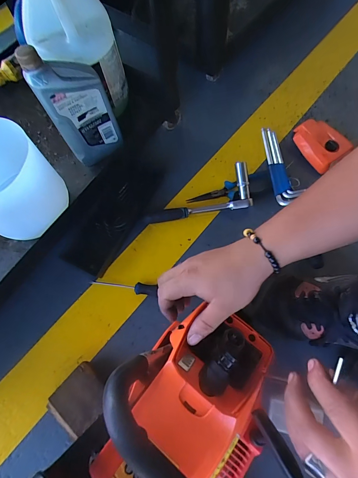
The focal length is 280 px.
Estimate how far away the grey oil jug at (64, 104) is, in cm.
51.0
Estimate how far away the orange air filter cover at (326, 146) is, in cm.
65.1
